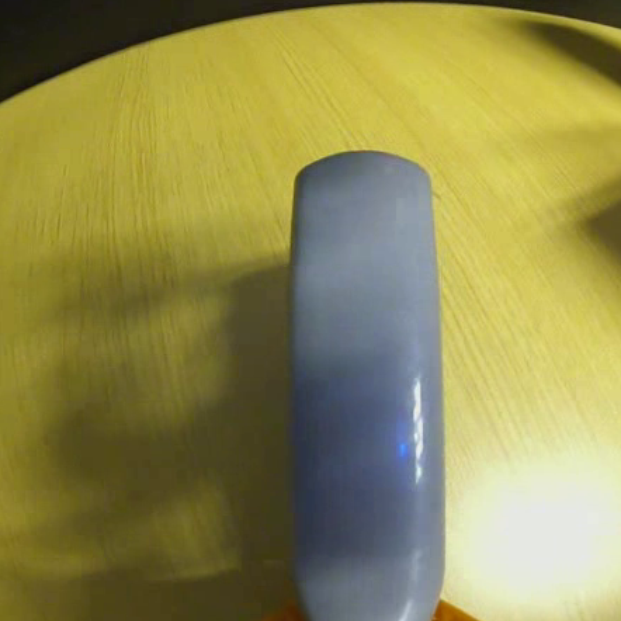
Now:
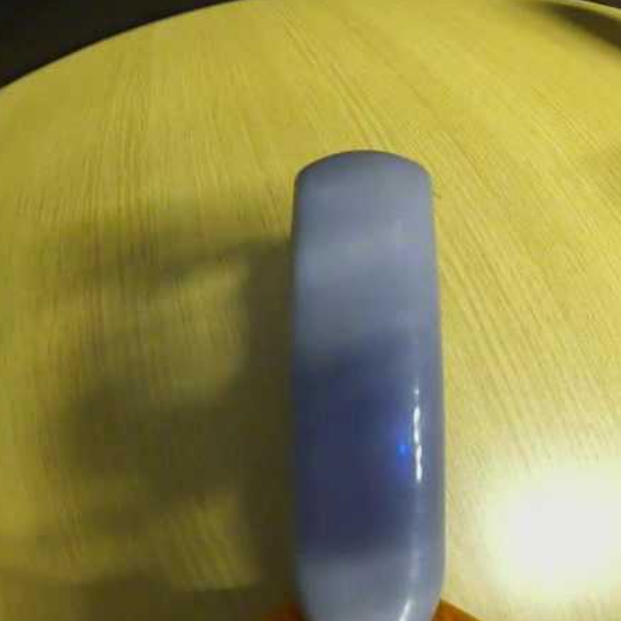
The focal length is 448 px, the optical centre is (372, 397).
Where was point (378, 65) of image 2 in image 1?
[367, 93]
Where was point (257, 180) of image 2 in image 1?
[265, 207]
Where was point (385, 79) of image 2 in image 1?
[374, 107]
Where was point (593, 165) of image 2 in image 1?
[565, 188]
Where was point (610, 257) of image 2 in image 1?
[579, 275]
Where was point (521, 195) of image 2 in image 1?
[499, 220]
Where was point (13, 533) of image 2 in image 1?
[28, 535]
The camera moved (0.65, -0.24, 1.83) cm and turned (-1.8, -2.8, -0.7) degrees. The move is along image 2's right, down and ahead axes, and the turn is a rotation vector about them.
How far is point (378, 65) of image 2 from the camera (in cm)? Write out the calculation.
Match in image 1: (367, 93)
Lens distortion: too large to triangulate
Estimated depth ≈ 17.9 cm
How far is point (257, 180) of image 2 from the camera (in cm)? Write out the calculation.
Match in image 1: (265, 207)
Lens distortion: too large to triangulate
Estimated depth ≈ 16.1 cm
